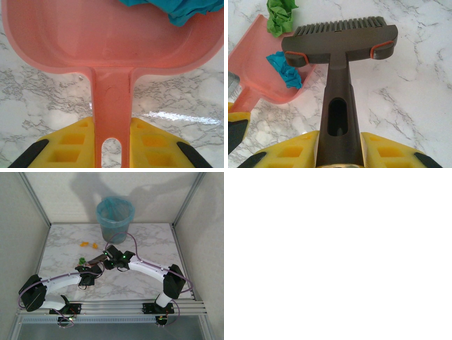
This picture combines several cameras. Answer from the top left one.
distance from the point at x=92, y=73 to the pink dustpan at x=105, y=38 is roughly 4.2 cm
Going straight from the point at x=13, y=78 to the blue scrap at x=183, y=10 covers 15.9 cm.
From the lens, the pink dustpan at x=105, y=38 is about 11.2 cm away.
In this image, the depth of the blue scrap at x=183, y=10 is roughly 8.3 cm.
